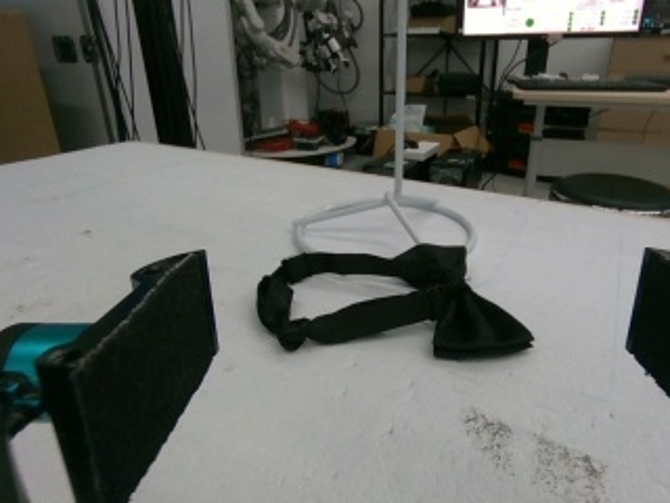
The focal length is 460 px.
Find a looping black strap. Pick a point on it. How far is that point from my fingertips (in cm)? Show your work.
Where the fingertips would meet: pixel (407, 286), depth ~ 11.2 cm
Looping black strap: pixel (478, 332), depth ~ 21.4 cm
Ahead = object depth - fingertip depth = 21.4 - 11.2 = 10.2 cm
Right of the fingertips ~ 4.2 cm
Down from the fingertips ~ 2.9 cm
Total distance = sqrt(ahead**2 + right**2 + down**2) = sqrt(10.2**2 + 4.2**2 + 2.9**2) = 11.4 cm
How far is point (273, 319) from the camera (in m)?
0.226
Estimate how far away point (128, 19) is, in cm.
135.8
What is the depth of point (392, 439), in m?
0.169
